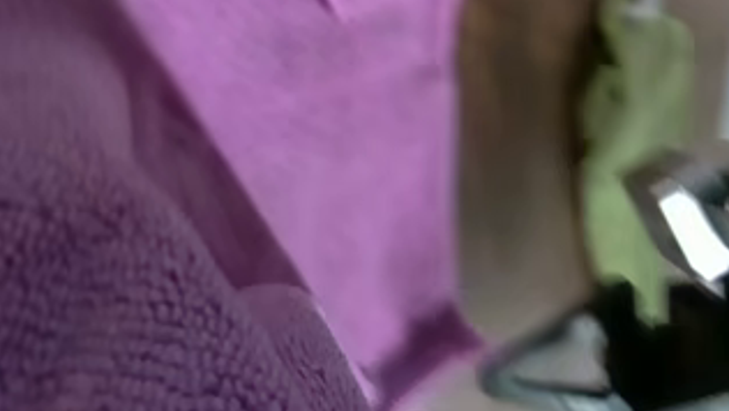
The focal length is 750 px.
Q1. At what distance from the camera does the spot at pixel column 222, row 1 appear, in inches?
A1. Roughly 8.2 in

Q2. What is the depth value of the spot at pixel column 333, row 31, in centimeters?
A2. Roughly 24.6 cm

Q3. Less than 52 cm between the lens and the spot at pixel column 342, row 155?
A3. Yes

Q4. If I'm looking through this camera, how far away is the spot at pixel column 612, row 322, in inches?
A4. Roughly 12.9 in

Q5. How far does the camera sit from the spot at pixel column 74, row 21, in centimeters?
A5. Roughly 17.2 cm

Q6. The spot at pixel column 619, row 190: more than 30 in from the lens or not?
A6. No

